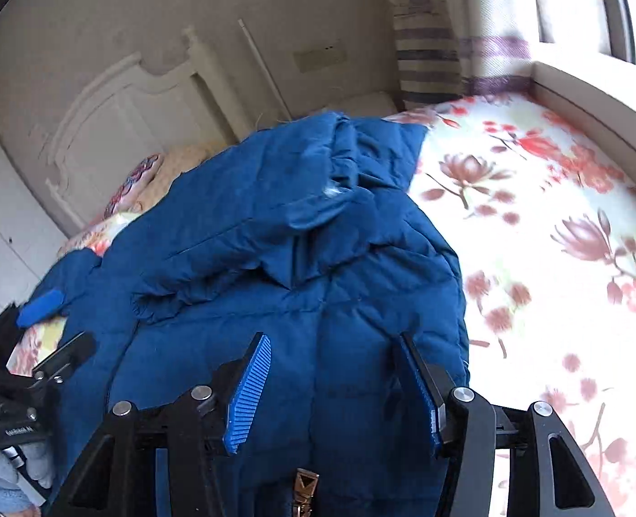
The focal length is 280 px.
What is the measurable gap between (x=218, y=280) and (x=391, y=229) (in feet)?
0.406

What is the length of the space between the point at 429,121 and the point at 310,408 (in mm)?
348

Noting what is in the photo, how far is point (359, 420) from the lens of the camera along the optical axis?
0.374 ft

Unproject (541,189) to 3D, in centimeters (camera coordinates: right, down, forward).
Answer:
(18.6, -6.1, 17.4)

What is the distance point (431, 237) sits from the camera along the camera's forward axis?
6.43 inches

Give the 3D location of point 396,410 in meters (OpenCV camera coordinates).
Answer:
(0.035, 0.070, 0.111)

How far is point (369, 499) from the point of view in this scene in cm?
8.6

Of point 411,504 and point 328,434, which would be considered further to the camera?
point 328,434

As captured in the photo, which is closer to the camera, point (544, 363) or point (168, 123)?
point (544, 363)

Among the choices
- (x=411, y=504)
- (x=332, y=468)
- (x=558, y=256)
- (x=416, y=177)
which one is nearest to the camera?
(x=411, y=504)

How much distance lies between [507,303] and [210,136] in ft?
4.182

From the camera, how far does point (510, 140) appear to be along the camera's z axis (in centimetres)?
23.0

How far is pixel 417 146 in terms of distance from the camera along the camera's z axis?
259 millimetres

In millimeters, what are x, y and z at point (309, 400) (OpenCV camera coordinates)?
(-5, 71, 128)

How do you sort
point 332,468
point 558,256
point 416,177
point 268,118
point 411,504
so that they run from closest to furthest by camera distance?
point 411,504 < point 332,468 < point 558,256 < point 416,177 < point 268,118

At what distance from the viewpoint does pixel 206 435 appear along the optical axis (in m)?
0.061

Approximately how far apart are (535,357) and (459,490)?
0.358 feet

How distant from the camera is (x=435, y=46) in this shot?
1.676ft

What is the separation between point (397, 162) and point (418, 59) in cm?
59.9

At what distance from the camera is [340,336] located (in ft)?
0.474

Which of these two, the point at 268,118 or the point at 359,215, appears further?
the point at 268,118

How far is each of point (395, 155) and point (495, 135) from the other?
13.5 cm

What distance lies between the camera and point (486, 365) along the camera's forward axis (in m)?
0.118
